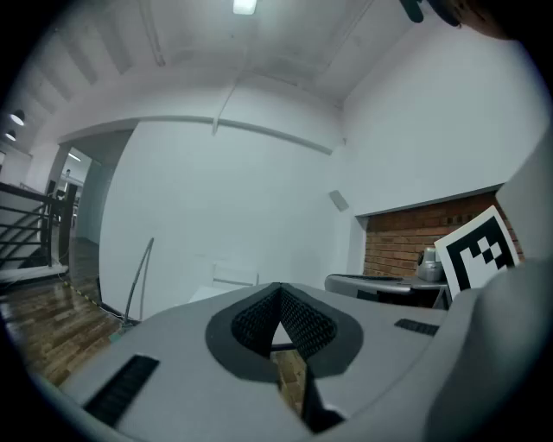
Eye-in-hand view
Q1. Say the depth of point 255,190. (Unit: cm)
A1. 106

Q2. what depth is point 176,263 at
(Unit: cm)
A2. 85

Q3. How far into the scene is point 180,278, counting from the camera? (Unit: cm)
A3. 84

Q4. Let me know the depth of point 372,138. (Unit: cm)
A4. 97

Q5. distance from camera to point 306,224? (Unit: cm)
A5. 115

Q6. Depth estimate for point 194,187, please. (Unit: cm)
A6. 94

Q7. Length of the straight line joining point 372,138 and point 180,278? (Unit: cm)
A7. 210

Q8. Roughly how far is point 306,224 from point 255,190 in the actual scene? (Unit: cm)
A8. 54

